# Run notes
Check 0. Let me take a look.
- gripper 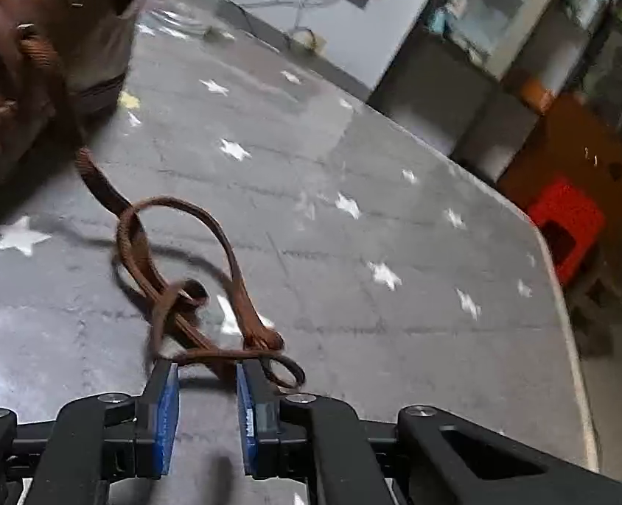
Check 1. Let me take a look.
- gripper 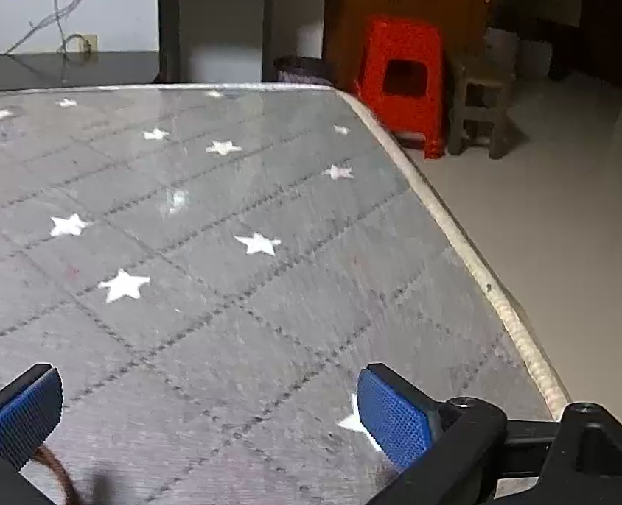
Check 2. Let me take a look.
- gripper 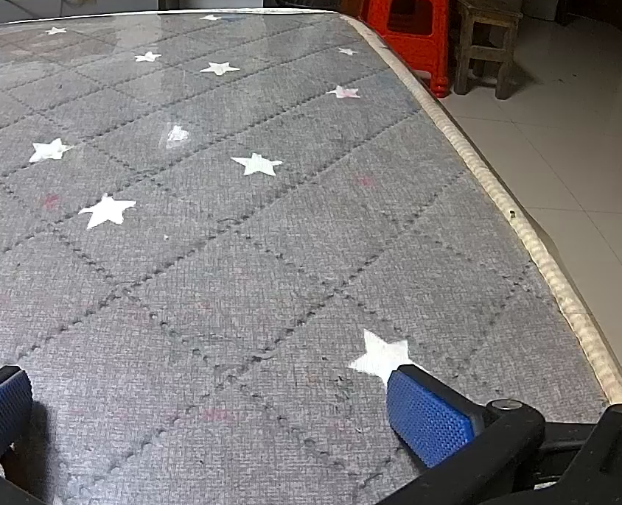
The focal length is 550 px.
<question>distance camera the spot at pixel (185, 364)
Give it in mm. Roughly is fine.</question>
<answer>165</answer>
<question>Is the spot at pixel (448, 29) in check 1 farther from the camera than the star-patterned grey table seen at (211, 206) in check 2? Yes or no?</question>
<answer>yes</answer>
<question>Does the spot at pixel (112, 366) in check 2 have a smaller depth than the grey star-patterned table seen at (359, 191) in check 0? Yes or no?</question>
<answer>yes</answer>
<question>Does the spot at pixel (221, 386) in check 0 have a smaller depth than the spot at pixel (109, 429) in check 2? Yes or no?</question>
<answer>no</answer>
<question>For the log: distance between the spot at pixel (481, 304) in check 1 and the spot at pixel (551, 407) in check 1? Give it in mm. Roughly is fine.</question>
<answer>71</answer>
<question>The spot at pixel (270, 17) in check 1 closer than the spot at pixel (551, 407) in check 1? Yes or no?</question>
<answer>no</answer>
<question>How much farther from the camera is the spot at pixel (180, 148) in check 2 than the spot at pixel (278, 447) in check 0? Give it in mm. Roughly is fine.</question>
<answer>172</answer>
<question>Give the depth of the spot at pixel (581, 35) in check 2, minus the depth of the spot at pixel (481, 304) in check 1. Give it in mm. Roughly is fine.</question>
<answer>3205</answer>
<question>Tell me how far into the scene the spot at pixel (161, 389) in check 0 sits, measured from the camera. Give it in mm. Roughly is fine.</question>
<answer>113</answer>
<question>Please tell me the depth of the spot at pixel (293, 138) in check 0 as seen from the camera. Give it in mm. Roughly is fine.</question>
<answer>405</answer>
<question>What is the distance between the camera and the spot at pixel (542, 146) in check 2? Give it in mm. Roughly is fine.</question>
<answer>1926</answer>
